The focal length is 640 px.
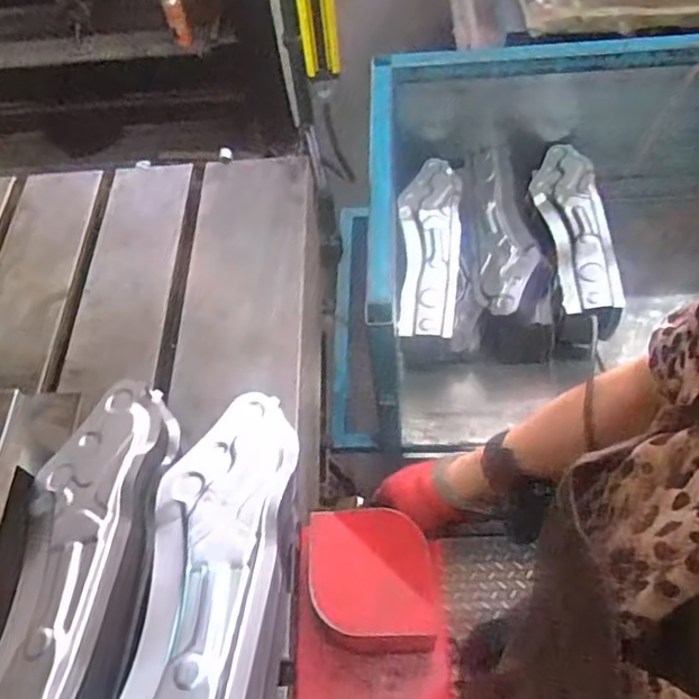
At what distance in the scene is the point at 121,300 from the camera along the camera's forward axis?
0.890 meters

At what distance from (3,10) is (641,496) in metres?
2.704

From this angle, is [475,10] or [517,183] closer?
[517,183]

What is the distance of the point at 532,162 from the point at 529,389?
506mm

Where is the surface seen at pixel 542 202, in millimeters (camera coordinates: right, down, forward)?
(390, -296, 1301)

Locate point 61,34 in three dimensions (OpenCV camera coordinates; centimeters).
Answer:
(-105.3, -115.1, 235.1)

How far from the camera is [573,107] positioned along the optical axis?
1288 millimetres

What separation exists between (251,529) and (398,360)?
756 mm

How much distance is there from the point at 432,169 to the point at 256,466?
0.941 m

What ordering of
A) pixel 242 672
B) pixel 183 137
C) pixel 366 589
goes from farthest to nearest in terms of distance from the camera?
pixel 183 137, pixel 366 589, pixel 242 672

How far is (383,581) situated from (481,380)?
2.363 ft

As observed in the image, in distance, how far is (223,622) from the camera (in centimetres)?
51.8

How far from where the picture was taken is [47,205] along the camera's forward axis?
1.014m

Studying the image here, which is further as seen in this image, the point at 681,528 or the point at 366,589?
the point at 366,589

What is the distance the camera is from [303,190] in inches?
38.82

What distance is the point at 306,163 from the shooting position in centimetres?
102.1

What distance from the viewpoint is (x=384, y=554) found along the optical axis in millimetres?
624

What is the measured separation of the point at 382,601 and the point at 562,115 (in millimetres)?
1080

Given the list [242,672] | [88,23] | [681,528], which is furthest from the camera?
[88,23]

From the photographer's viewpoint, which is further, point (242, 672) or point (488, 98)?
point (488, 98)

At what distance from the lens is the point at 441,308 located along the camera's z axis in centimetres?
120.3

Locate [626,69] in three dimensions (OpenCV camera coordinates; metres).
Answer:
(0.521, -0.528, 1.211)

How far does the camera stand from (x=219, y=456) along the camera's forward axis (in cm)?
64.3
